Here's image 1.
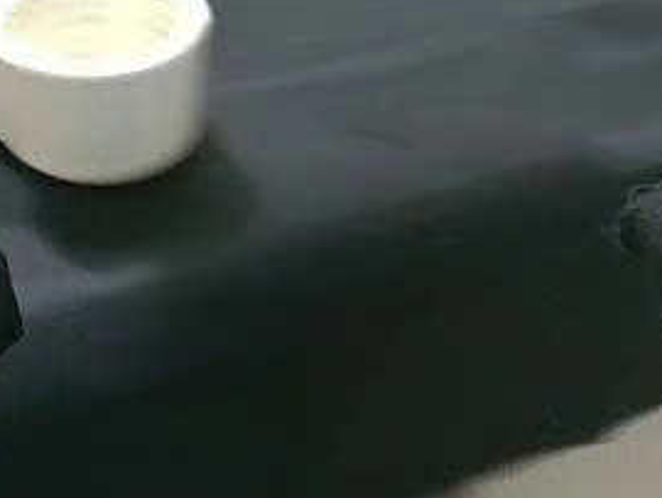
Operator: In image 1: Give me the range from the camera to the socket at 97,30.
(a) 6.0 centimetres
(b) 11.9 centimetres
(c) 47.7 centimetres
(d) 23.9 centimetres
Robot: (d) 23.9 centimetres
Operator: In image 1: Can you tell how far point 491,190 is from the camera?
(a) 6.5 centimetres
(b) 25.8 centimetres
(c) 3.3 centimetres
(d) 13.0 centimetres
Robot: (b) 25.8 centimetres
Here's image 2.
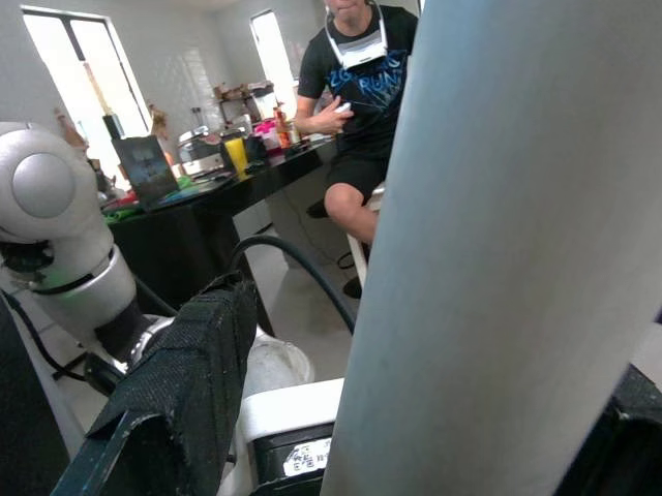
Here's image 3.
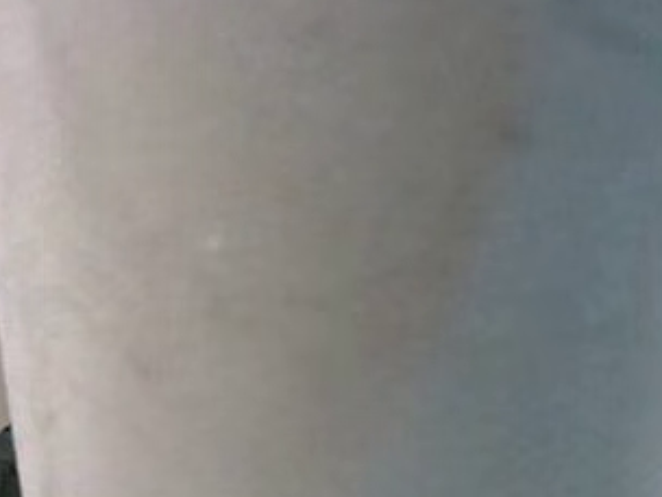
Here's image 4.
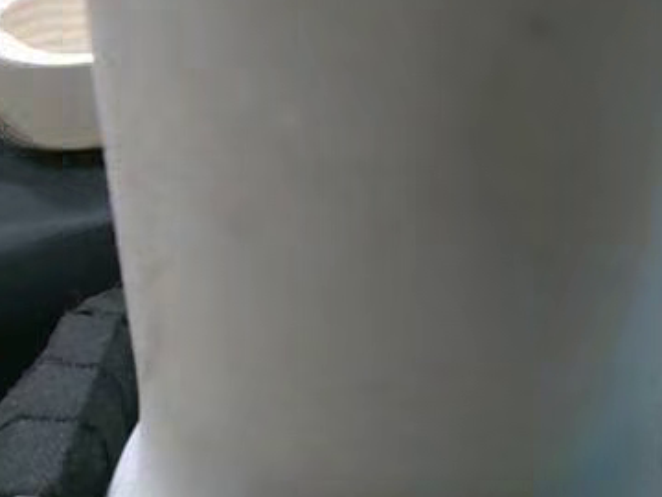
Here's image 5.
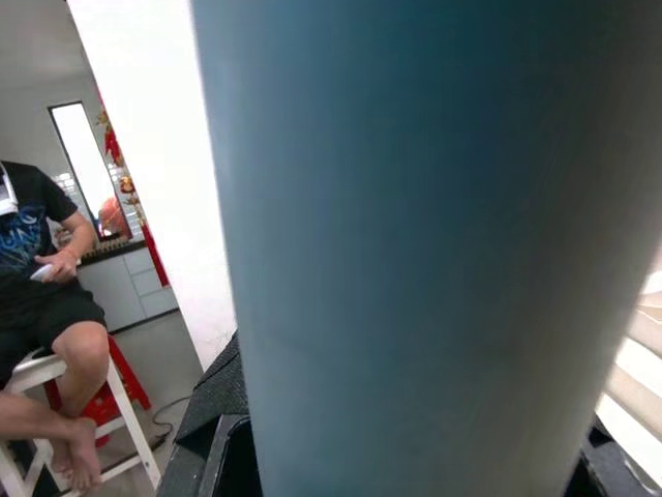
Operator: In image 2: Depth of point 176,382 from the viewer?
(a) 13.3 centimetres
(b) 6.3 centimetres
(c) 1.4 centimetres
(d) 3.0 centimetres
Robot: (b) 6.3 centimetres
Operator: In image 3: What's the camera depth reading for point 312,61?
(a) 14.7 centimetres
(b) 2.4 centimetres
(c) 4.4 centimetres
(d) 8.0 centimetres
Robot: (c) 4.4 centimetres
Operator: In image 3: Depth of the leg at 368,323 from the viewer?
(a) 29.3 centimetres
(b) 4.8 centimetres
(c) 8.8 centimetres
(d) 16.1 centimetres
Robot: (b) 4.8 centimetres
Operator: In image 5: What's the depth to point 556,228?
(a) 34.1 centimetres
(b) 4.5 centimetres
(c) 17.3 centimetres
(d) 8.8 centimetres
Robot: (b) 4.5 centimetres
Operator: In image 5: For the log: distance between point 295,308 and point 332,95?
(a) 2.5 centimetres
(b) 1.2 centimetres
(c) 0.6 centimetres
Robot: (a) 2.5 centimetres
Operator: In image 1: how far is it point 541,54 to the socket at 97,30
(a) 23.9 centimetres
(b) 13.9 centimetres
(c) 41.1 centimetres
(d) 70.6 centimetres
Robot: (b) 13.9 centimetres
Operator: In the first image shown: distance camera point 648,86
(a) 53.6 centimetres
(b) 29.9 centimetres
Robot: (b) 29.9 centimetres
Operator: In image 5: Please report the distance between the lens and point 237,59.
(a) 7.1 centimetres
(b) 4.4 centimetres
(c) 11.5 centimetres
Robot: (b) 4.4 centimetres
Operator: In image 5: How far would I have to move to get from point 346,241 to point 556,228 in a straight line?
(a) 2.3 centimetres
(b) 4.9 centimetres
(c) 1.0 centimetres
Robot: (a) 2.3 centimetres
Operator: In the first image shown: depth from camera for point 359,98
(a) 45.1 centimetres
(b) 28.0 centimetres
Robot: (b) 28.0 centimetres
